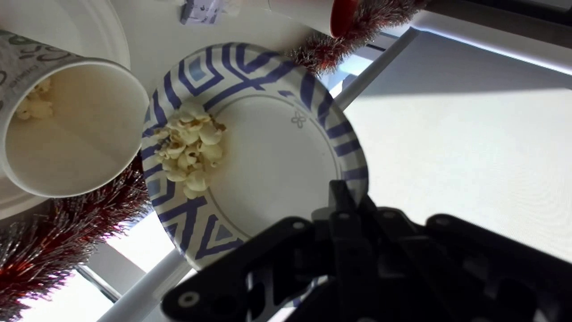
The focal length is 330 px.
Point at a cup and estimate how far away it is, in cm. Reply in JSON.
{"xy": [66, 151], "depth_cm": 23.7}
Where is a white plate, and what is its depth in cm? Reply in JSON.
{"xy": [292, 150], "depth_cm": 19.0}
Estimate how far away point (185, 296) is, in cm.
8.6
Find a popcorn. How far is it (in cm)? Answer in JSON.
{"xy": [189, 135], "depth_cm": 20.2}
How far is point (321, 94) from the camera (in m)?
0.151
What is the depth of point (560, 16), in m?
1.078
